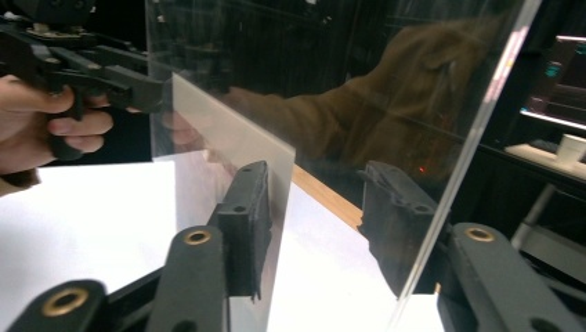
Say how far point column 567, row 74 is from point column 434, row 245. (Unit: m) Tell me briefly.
I'd say 1.68 m.

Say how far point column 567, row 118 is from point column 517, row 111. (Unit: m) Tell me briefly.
I'd say 0.18 m.

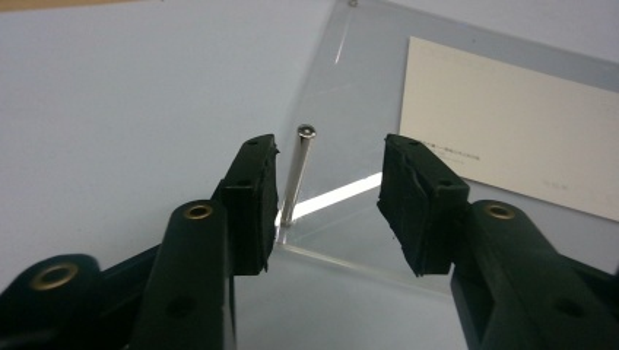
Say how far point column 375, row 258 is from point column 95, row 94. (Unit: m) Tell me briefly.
I'd say 0.18 m.

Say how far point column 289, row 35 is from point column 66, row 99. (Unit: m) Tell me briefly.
I'd say 0.15 m.

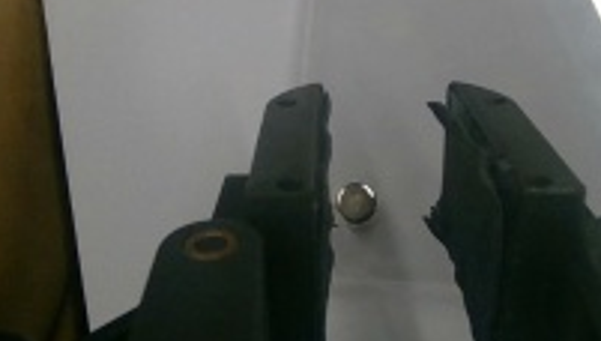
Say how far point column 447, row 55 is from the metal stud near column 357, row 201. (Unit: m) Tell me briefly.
I'd say 0.04 m.

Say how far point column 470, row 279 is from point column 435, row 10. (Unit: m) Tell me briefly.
I'd say 0.08 m.

